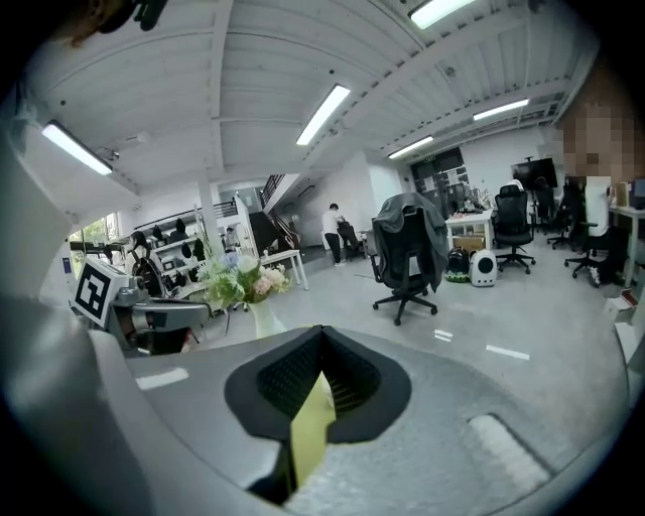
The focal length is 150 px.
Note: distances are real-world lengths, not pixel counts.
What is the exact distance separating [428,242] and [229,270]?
53.08 inches

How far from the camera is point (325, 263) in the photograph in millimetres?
4211

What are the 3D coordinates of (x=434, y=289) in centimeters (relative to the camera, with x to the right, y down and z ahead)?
(104.1, 33.2, 120.5)

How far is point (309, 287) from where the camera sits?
2.85m

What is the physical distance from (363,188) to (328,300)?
3026mm

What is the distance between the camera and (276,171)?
3315 millimetres

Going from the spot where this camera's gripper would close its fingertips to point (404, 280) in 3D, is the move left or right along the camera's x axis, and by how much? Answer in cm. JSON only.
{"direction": "right", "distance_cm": 68.4}

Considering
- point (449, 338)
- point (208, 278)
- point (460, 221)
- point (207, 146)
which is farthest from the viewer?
point (207, 146)

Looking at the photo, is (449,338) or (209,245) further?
(209,245)

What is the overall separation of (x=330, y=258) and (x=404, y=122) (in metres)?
3.79

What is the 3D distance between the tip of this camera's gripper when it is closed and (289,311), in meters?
2.16

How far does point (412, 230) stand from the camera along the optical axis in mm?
1076

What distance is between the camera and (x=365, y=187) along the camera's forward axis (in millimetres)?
3677

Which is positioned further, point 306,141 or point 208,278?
point 306,141

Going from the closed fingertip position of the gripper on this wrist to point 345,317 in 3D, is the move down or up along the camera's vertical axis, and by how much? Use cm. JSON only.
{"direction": "down", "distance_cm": 66.5}

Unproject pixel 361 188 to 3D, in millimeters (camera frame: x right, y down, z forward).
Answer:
(1034, -1711, 3784)

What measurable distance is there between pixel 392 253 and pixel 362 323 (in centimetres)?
78.0

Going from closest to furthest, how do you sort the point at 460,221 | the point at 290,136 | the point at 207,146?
the point at 460,221 → the point at 207,146 → the point at 290,136

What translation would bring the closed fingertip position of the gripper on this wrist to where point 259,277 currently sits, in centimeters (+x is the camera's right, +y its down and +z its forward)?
(-13.5, 0.1, 22.4)

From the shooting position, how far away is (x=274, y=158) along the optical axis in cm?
309.9

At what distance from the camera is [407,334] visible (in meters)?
1.11

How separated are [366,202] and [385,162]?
54.48 inches

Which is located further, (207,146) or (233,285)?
(207,146)

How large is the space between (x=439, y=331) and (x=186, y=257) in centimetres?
344.8

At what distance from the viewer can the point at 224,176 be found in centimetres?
272.1

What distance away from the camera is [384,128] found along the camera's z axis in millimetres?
2590

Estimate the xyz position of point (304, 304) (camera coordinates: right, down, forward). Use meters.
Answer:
(-0.255, 0.759, 2.191)
